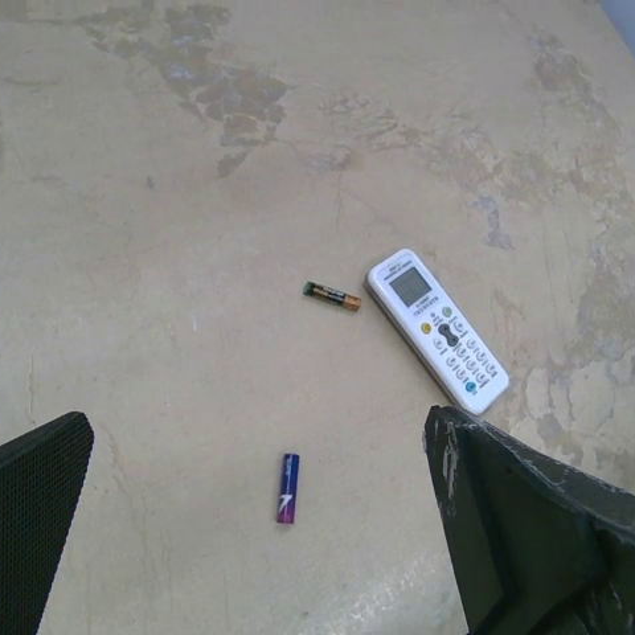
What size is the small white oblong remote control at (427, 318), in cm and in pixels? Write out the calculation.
Physical size ~ 13.0 cm
Opposite edges: (384, 261), (491, 402)
Size in pixels = sqrt((491 - 384)**2 + (402 - 261)**2) = 177 px
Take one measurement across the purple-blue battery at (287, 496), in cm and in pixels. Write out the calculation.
Physical size ~ 4.3 cm
Opposite edges: (285, 523), (291, 453)
Size in pixels = sqrt((291 - 285)**2 + (523 - 453)**2) = 70 px
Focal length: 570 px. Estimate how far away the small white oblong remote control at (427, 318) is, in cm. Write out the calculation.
Distance = focal length * physical size / size in pixels = 570 * 13.0 / 177 = 41.9 cm
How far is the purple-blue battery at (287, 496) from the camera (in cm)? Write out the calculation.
Distance = focal length * physical size / size in pixels = 570 * 4.3 / 70 = 35.0 cm
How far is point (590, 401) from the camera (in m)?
0.476
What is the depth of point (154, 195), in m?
0.406
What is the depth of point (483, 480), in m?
0.111
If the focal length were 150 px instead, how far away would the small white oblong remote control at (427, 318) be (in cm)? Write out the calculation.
Distance = focal length * physical size / size in pixels = 150 * 13.0 / 177 = 11.0 cm
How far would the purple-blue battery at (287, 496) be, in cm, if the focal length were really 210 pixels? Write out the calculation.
Distance = focal length * physical size / size in pixels = 210 * 4.3 / 70 = 12.9 cm
